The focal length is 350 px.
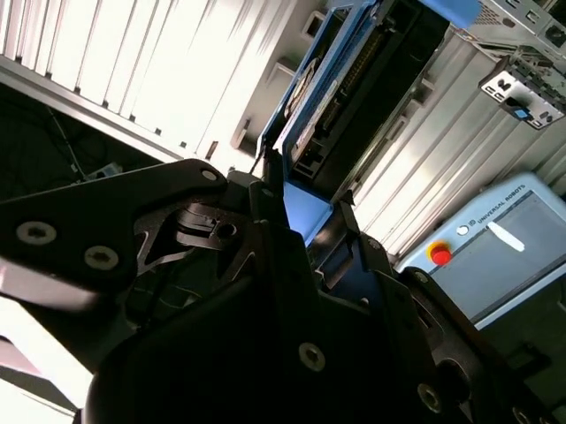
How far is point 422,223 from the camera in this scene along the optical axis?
1.885 feet

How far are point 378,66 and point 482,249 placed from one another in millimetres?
536

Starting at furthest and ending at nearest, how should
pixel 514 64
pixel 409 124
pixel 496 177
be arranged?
pixel 496 177 > pixel 409 124 > pixel 514 64

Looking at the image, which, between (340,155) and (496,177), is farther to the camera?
(496,177)

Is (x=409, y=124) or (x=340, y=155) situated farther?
(x=409, y=124)

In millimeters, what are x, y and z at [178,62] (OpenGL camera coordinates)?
(-137, 197, -462)

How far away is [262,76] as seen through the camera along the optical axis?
46.4cm

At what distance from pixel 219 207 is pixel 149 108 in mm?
447

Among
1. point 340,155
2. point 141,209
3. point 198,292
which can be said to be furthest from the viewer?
point 198,292

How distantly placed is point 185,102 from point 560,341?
2255mm

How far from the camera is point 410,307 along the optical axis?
0.094 metres

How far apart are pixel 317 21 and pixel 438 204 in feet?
1.097

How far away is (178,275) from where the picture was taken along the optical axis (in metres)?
1.626

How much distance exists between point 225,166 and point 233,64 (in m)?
0.147

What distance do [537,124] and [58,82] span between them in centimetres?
59.6

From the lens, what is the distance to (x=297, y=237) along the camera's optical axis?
95 mm

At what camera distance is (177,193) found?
0.306 feet

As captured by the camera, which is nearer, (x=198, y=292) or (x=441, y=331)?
(x=441, y=331)

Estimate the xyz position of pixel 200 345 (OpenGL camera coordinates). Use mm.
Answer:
(-15, -25, -65)

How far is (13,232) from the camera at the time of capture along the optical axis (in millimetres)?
63

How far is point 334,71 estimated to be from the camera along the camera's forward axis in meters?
0.131

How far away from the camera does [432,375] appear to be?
0.076 meters

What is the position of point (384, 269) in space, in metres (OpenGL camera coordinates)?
(0.033, -0.019, -0.113)
